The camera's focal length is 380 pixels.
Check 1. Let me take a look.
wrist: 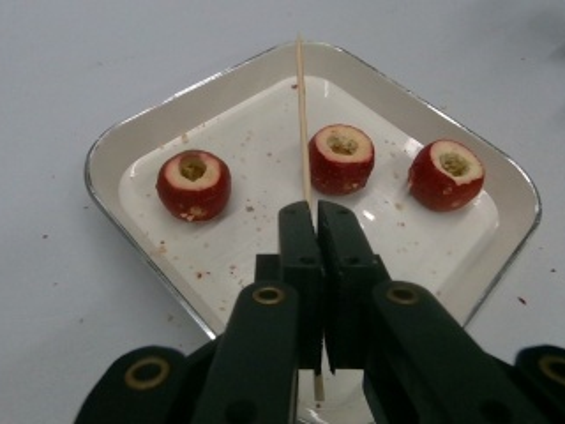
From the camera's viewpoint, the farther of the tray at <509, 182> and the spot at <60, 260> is the tray at <509, 182>.
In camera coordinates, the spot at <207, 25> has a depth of 24.0 cm.
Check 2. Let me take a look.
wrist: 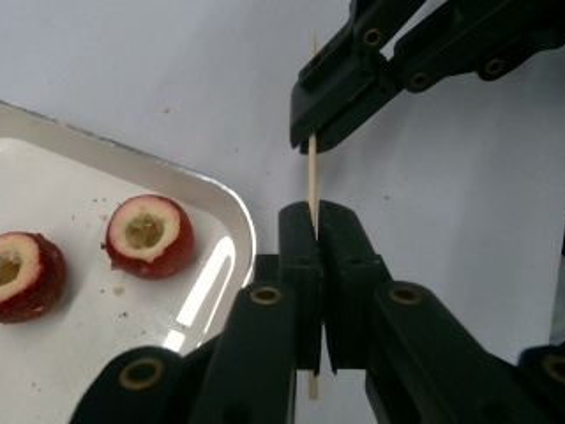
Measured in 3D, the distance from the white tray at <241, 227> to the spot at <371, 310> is 8.4 cm.
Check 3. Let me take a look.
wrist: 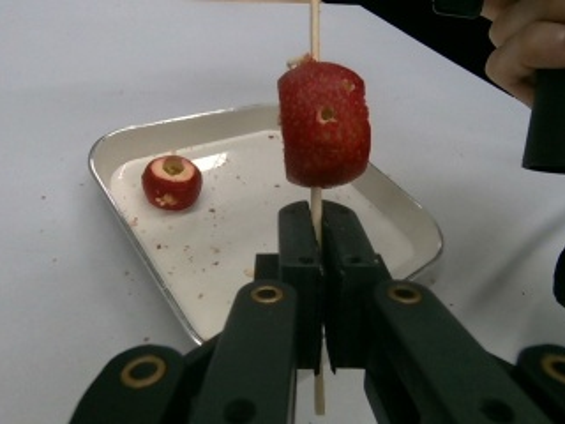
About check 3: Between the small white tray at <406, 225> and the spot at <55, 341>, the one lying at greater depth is the small white tray at <406, 225>.
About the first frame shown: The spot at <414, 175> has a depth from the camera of 16.8 cm.
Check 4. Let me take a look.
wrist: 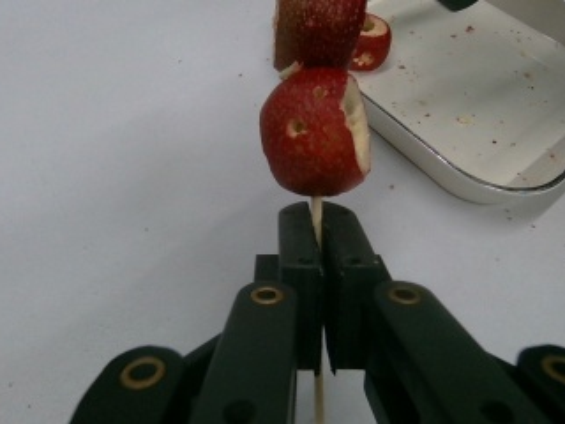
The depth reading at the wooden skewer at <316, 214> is 8.7 cm.
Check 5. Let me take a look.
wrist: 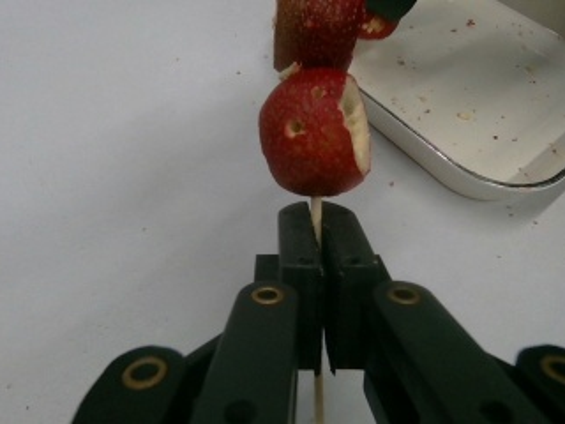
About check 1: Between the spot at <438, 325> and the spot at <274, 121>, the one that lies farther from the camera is the spot at <274, 121>.
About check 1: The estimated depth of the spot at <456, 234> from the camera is 16.9 cm.
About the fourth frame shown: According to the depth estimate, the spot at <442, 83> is 19.1 cm from the camera.
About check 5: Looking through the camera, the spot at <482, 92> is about 18.6 cm away.
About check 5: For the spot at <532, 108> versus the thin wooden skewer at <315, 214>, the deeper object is the spot at <532, 108>.
